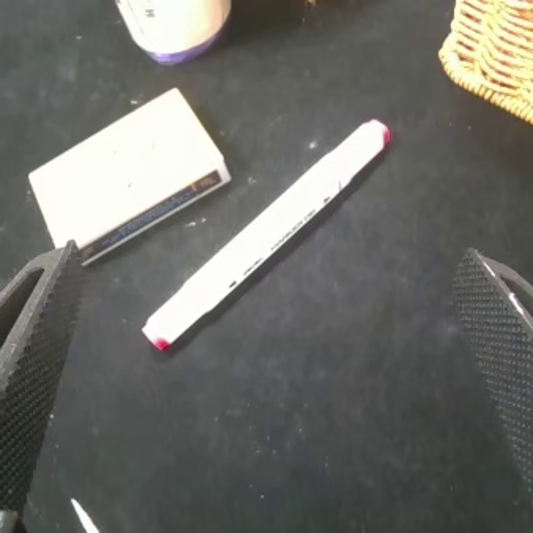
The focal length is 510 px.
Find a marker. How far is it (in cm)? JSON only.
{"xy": [265, 234], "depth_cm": 23.7}
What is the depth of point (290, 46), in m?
0.296
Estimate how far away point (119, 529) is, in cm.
21.3
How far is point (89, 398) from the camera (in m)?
0.239
